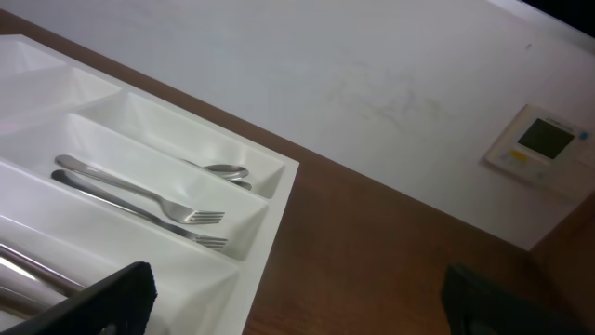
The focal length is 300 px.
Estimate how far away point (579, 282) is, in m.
0.558
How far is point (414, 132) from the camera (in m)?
0.587
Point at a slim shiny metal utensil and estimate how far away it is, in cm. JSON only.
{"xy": [232, 172], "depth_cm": 41.6}
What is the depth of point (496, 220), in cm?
64.9
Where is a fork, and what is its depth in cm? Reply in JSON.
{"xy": [182, 214], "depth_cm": 32.7}
